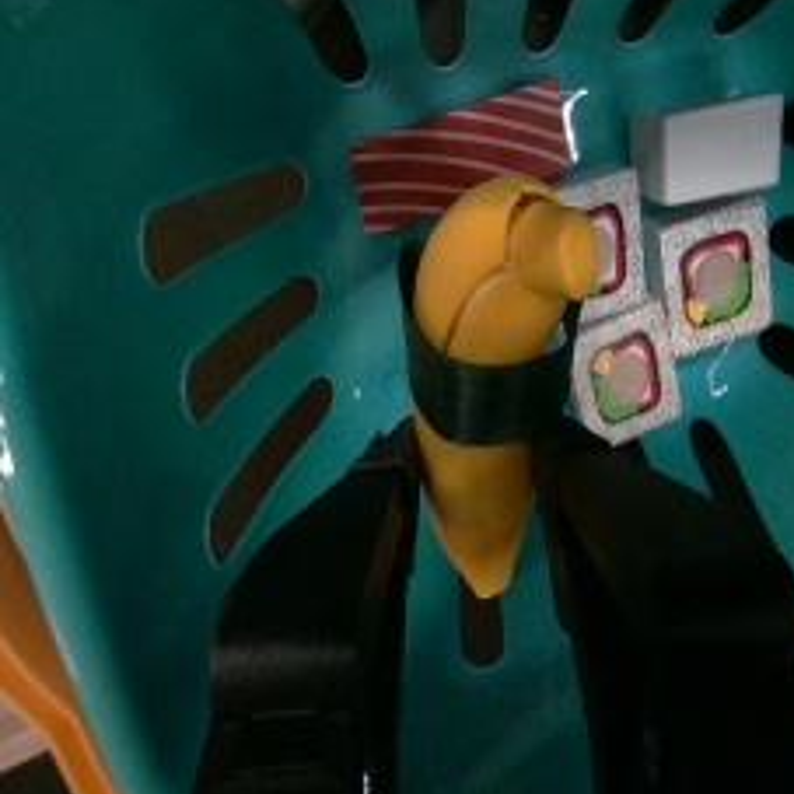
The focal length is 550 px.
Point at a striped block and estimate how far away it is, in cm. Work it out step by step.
Pixel: (403, 176)
Edges: (357, 191), (560, 125)
Apparent span = √((560 − 357)² + (191 − 125)²) = 213 px
Physical span ≈ 7.4 cm
Depth = focal length × physical span / apparent span = 550 × 7.4 / 213 = 19.1 cm
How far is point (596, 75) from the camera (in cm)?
19.4
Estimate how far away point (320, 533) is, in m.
0.090
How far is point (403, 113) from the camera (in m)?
0.197
